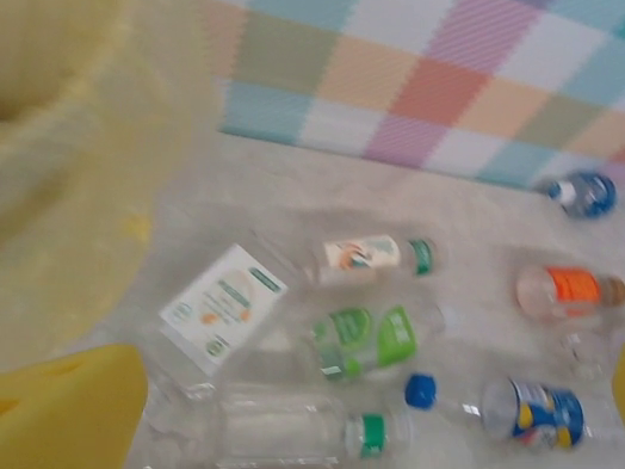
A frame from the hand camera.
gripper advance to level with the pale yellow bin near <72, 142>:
8.2 centimeters.
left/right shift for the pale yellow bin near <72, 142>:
10.4 centimeters left.
